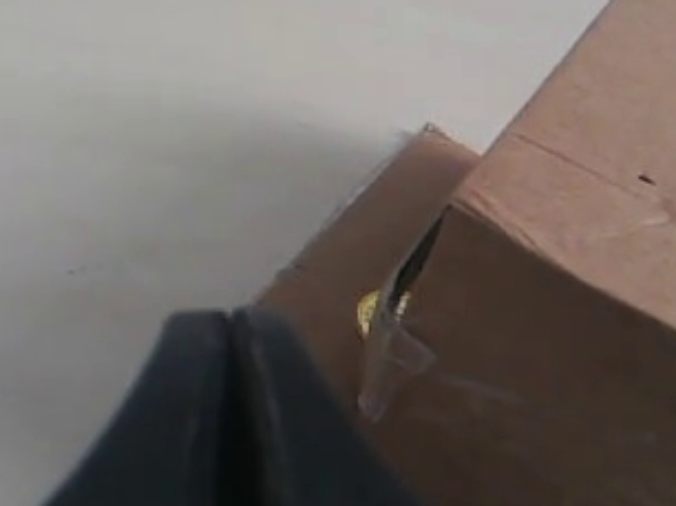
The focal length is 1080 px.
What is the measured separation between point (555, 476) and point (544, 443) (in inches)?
0.43

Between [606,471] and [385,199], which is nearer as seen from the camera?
[606,471]

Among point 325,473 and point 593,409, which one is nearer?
point 325,473

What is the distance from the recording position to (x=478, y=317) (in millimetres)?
268

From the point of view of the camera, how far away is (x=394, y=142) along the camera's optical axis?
1.579 ft

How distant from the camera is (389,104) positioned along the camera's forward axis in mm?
503

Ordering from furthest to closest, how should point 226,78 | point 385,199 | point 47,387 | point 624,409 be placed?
point 226,78
point 385,199
point 47,387
point 624,409

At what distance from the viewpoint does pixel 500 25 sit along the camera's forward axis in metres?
0.594

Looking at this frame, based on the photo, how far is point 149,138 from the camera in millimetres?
437

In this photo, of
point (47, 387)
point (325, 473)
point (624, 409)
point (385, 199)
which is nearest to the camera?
point (325, 473)

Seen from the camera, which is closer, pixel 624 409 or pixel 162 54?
pixel 624 409

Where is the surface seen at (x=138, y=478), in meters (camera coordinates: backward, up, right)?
(-0.084, -0.017, -0.015)

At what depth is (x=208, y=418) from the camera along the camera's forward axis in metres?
0.094

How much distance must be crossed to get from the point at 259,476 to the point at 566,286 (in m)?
0.176

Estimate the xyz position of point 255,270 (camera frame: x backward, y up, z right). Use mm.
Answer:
(-396, -6, -30)

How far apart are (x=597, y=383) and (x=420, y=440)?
5.4 centimetres

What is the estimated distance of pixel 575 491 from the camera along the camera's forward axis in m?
0.291

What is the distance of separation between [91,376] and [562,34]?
36.6cm

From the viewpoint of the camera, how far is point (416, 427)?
0.977ft

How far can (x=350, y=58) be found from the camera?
0.527 meters

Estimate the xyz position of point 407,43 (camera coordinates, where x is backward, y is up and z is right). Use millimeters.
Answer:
(-553, 107, 36)

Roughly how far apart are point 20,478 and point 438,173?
0.690 feet

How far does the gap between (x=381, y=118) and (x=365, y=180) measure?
0.201 ft
